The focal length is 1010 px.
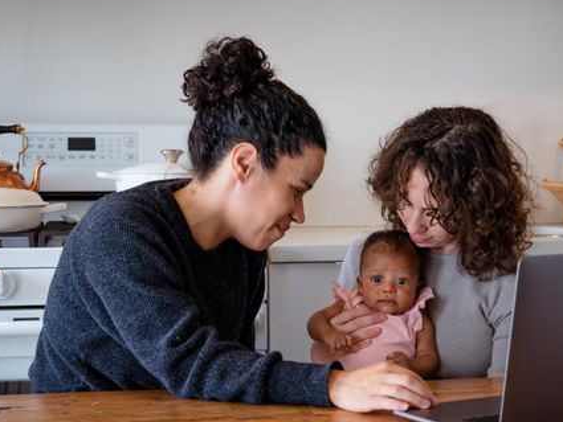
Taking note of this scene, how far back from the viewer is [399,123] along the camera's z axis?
3099 millimetres

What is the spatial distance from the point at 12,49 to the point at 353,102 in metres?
1.02

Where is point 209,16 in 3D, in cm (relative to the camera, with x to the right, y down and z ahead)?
(-21, -58, 304)

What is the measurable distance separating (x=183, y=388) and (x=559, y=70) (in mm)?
2160

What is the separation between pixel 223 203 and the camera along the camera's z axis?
163 centimetres

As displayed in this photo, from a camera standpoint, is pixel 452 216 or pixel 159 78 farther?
pixel 159 78

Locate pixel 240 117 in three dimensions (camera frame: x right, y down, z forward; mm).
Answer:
(-64, -146, 1575)

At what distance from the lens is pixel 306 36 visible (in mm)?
3083

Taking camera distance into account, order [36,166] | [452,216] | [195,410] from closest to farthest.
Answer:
[195,410], [452,216], [36,166]

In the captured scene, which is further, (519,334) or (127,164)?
(127,164)

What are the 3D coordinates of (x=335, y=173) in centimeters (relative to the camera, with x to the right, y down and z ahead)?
(17, -11, 312)

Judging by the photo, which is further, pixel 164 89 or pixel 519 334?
pixel 164 89

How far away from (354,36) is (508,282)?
4.41 ft

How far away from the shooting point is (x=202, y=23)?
3.04 metres

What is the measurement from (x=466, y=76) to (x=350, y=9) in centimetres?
42

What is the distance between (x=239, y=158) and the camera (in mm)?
1576

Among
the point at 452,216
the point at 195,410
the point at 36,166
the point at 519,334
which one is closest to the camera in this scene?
the point at 519,334

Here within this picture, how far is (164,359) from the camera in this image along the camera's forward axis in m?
1.40

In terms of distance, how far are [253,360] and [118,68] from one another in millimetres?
1803

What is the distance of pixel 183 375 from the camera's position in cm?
140

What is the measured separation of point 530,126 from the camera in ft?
10.4

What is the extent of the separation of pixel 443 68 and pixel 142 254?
1880mm

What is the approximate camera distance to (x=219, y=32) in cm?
305
